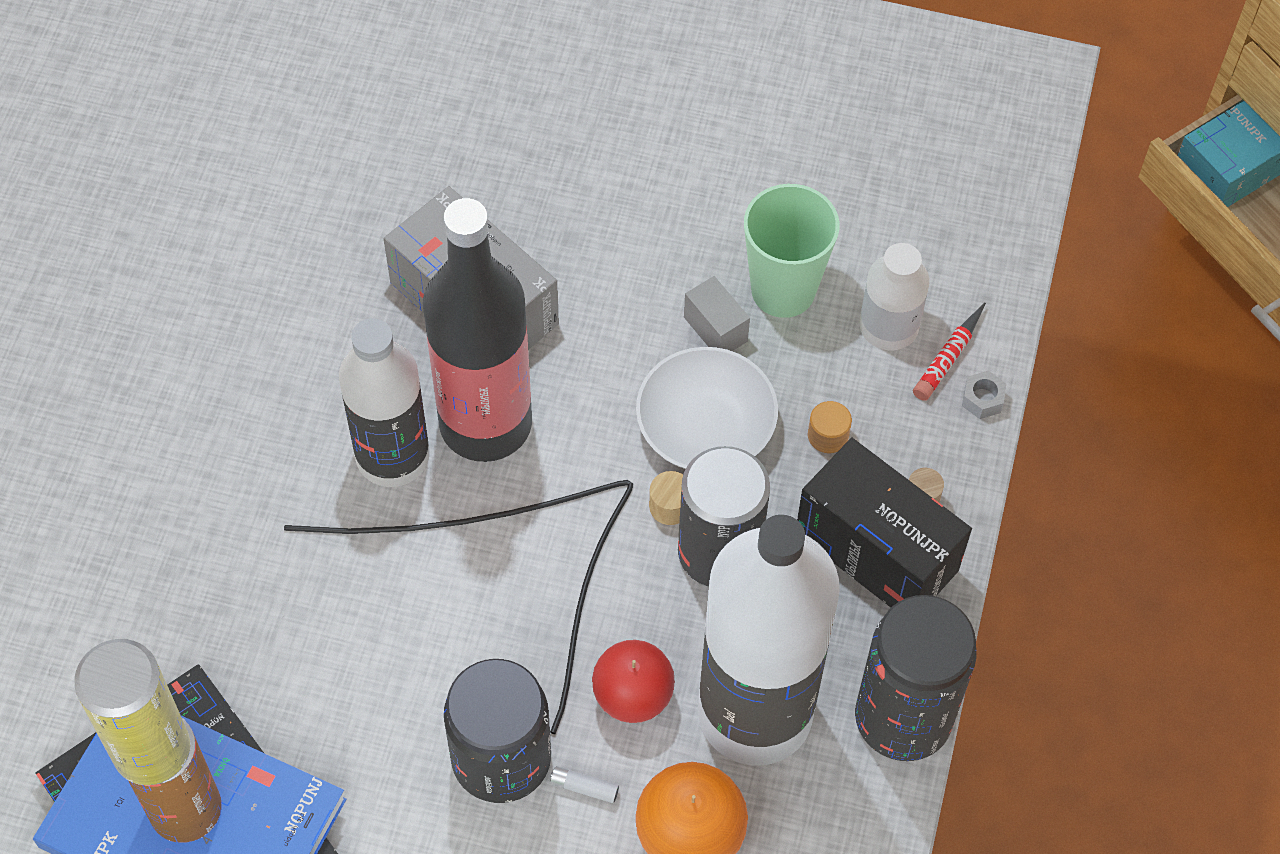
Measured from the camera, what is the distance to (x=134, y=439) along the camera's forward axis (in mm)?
1898

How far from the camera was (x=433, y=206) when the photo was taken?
1.922 meters

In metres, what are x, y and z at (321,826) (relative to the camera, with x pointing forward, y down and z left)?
(1.708, 0.290, 0.232)

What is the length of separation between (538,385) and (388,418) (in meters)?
0.183

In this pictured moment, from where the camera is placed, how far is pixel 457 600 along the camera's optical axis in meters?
1.834

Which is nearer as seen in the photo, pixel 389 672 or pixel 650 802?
pixel 650 802

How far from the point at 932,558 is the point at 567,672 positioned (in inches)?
11.49

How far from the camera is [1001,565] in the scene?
270.4 cm

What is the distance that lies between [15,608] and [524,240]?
51.7 centimetres

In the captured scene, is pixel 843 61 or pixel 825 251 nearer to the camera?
pixel 825 251

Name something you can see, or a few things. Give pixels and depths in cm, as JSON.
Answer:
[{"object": "bottle", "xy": [894, 298], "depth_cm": 188.0}, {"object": "marker", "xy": [946, 357], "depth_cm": 192.6}]

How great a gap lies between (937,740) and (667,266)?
47.9 cm

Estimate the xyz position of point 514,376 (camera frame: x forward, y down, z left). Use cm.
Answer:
(179.4, -3.9, 9.6)

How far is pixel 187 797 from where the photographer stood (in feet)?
5.338

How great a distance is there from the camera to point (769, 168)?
2.030m

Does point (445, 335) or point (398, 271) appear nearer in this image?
point (445, 335)

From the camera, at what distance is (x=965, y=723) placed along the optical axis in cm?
261.2

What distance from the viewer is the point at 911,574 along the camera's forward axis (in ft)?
5.790
